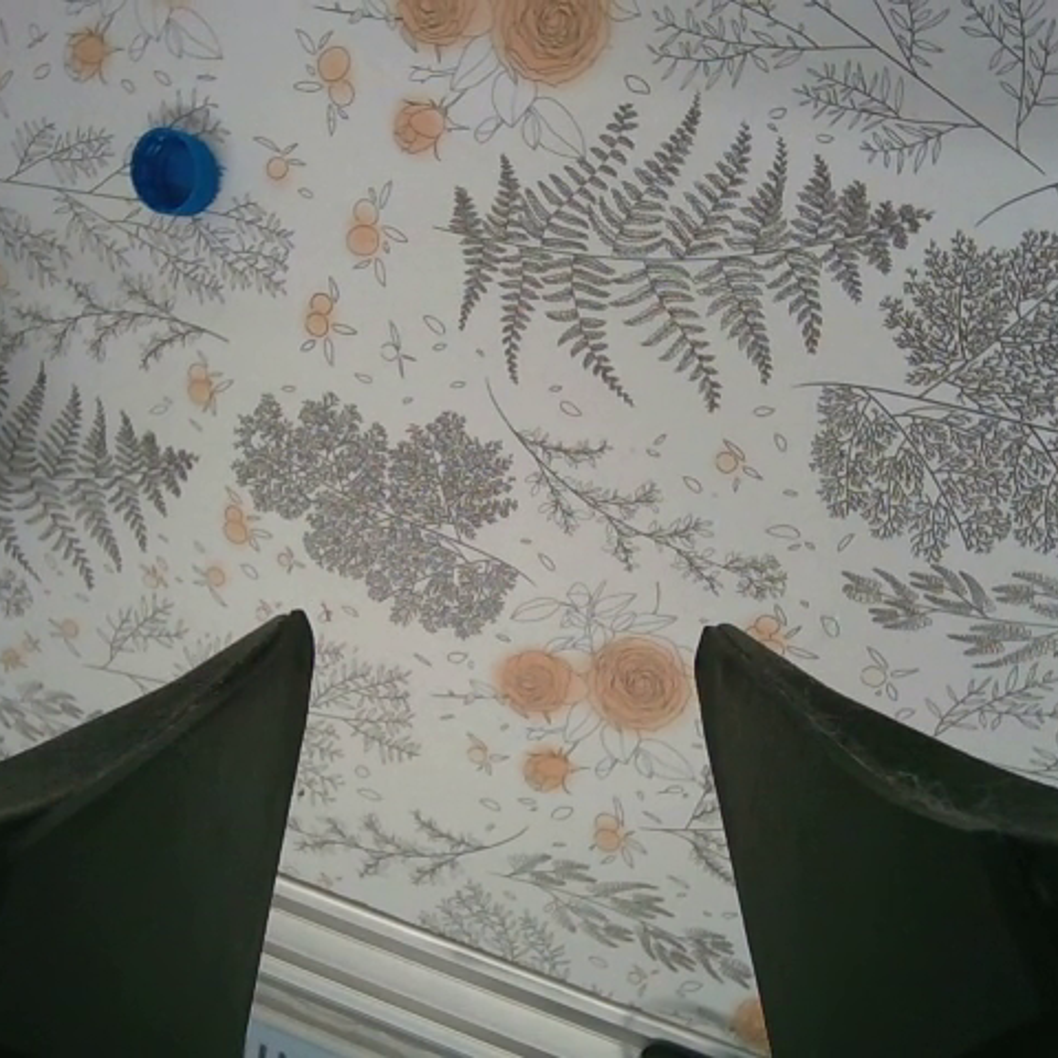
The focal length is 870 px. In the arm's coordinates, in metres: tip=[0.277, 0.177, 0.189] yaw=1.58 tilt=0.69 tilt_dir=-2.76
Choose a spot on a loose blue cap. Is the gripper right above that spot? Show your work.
Loose blue cap: pixel (175, 170)
Where the gripper would land: (650, 470)
Gap right in the image ≈ -0.184 m
Gap up in the image ≈ 0.109 m
Image right, in the arm's axes = (cos(yaw), sin(yaw)) = (cos(1.58), sin(1.58)) = (-0.009, 1.000)
Image up, in the arm's axes = (-sin(yaw), cos(yaw)) = (-1.000, -0.009)
Move = gap right × image right + gap up × image up = -0.184 × (-0.009, 1.000) + 0.109 × (-1.000, -0.009) = (-0.107, -0.185) m
New position = tip + move = (0.277, 0.177) + (-0.107, -0.185) = (0.170, -0.008) m
Distance to move = √((-0.107)² + (-0.185)²) = 0.214 m
Lined up (within 0.02 m)? 0.214 ≥ 0.02, so no
